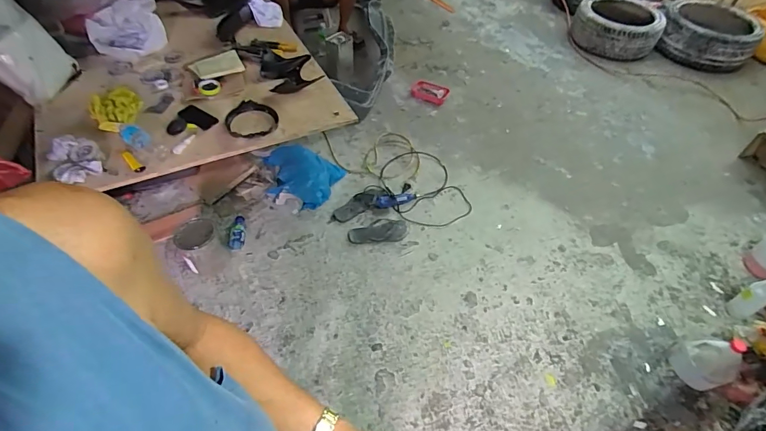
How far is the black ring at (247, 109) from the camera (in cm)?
171.3
